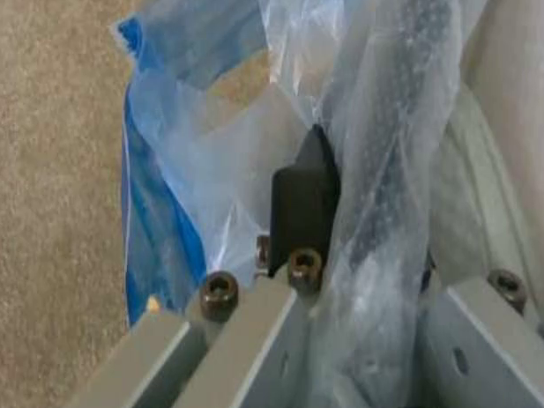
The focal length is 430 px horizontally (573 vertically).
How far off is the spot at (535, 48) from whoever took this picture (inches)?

4.1 inches

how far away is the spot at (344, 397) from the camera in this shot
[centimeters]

9.3 centimeters

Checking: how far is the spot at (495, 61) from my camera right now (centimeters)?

11.9 centimeters

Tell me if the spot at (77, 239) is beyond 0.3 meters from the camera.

yes

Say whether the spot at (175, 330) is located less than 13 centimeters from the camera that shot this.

yes

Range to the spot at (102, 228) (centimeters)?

42.9 centimeters

